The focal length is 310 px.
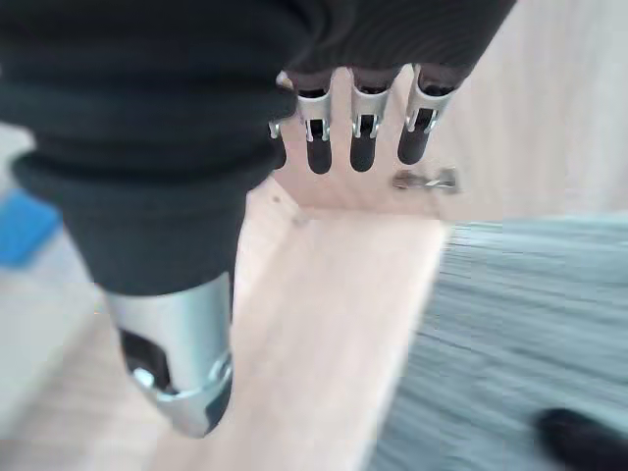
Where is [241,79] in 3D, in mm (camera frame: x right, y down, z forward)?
(-10, -30, 54)

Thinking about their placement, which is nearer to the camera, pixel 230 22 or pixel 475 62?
pixel 230 22

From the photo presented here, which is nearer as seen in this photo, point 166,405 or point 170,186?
point 170,186

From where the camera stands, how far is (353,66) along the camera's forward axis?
79mm

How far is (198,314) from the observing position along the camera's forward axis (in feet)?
0.229

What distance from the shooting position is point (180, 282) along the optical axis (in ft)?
0.213

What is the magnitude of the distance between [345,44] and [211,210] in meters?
0.047

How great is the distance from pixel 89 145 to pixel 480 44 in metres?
0.088

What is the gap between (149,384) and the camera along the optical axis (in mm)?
76

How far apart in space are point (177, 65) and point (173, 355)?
5.9 centimetres

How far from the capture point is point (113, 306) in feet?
0.225

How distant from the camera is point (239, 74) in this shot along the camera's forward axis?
0.053 metres

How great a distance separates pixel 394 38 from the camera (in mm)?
69

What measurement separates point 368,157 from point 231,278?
0.153 metres

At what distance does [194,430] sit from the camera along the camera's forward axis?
3.32 inches

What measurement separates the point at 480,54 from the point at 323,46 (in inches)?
1.75

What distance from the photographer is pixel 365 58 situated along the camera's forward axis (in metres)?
0.074

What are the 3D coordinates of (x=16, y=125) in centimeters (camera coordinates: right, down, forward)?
(-4.5, -2.0, 4.9)

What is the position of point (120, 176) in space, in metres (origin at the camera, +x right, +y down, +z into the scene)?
(-0.030, -0.013, 0.053)
